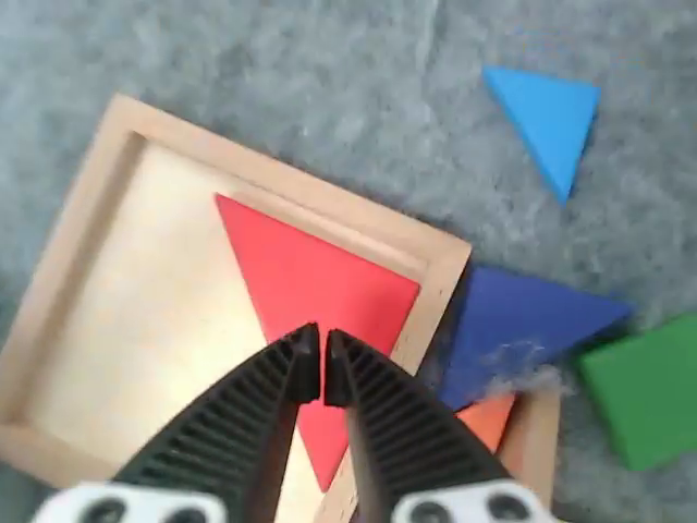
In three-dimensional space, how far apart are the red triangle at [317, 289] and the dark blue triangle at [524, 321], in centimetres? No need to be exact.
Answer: 6 cm.
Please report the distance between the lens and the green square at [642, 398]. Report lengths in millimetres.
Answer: 139 mm.
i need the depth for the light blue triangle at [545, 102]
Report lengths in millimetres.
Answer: 145 mm.
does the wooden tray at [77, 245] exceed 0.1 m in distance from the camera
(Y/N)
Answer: Y.
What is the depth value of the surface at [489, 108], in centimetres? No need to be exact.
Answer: 16 cm.
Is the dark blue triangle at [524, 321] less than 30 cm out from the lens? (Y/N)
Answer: Y.
